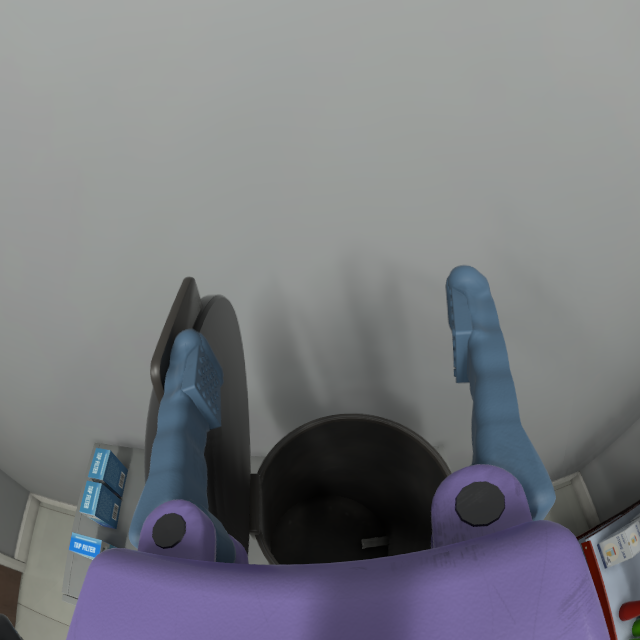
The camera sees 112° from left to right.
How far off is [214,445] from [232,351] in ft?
0.315

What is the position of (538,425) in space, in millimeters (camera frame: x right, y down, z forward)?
(654, 316, 796)

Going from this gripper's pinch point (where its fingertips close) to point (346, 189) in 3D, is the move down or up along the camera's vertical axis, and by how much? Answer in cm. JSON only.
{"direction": "up", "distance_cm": 14.3}

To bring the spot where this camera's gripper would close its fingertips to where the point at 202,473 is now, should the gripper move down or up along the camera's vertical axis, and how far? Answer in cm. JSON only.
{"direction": "down", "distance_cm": 4.5}

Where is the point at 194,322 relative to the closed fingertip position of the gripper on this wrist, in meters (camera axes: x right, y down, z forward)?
(-0.069, -0.001, 0.030)

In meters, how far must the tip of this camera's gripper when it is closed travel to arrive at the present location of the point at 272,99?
0.255

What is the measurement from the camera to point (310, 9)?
0.205 meters

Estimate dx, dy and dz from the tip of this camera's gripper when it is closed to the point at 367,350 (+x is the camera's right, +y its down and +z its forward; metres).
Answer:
(0.071, 0.045, 0.366)

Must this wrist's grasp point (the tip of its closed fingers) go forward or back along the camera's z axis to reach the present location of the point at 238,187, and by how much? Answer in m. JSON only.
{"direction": "forward", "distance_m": 0.186}

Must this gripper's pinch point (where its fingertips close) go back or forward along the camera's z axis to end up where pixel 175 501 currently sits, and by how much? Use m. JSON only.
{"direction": "back", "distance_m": 0.072}

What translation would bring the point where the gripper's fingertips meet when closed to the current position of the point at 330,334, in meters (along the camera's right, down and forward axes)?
(0.013, 0.018, 0.337)

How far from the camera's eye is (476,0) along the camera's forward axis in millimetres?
190

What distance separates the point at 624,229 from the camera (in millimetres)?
374

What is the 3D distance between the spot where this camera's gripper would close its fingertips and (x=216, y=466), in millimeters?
118

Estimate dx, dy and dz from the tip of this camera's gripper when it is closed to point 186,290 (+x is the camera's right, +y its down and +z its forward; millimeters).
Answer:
(-68, -17, 17)

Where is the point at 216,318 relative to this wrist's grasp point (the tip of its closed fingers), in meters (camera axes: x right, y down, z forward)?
(-0.069, -0.003, 0.068)

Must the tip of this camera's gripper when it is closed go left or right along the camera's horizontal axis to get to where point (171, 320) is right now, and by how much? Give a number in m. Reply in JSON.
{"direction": "left", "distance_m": 0.067}

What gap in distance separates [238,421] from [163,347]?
17.5 cm

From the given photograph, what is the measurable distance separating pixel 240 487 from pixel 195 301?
18.4 cm

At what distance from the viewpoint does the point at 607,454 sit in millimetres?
1249
